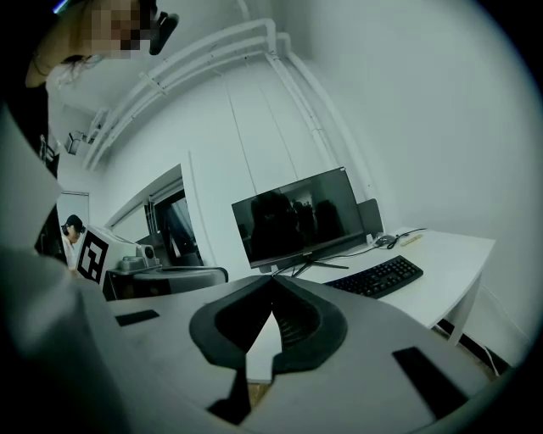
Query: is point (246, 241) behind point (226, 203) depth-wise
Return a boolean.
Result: False
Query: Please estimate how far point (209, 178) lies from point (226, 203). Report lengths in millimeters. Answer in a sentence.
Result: A straight line from point (209, 178) to point (226, 203) would be 264 millimetres long.
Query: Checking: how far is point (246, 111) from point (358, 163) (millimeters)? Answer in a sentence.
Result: The distance from point (246, 111) to point (358, 163) is 983 millimetres.
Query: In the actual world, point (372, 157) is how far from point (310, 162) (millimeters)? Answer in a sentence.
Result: From point (372, 157) to point (310, 162) it is 470 millimetres.
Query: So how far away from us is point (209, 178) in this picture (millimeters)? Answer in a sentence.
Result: The distance from the camera to point (209, 178) is 955 millimetres.
